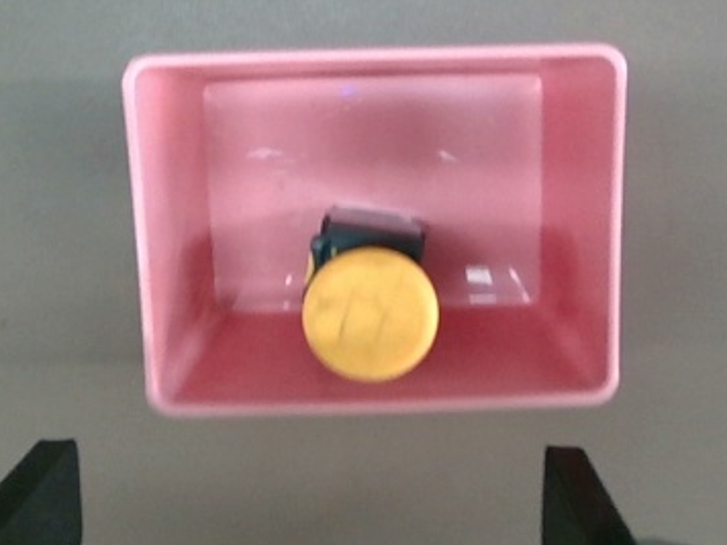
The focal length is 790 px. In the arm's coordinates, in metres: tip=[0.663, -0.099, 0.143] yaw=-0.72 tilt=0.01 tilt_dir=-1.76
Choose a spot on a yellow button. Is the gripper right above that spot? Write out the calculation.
Yellow button: pixel (370, 317)
Going straight down, the gripper lands at: (329, 357)
Error right in the image ≈ 0.011 m
Error up in the image ≈ 0.013 m
Image right, in the arm's axes = (cos(yaw), sin(yaw)) = (cos(-0.72), sin(-0.72)) = (0.752, -0.659)
Image up, in the arm's axes = (-sin(yaw), cos(yaw)) = (0.659, 0.752)
Move = error right * image right + error up * image up = 0.011 * (0.752, -0.659) + 0.013 * (0.659, 0.752) = (0.017, 0.003) m
Target = tip + move = (0.663, -0.099) + (0.017, 0.003) = (0.680, -0.096) m
Length of the move = sqrt(0.017^2 + 0.003^2) = 0.017 m
Lined up (within 0.02 m)? 0.017 < 0.02, so yes
